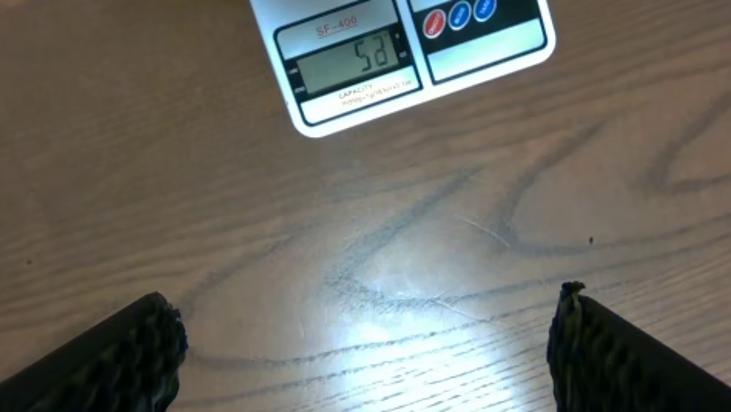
Align with the white scale at (395, 40): left or right? Tell me briefly.
right

Guess how far the white scale at (395, 40) is from the lens. Measure in cm. Tell me briefly.
27.0 centimeters or so.

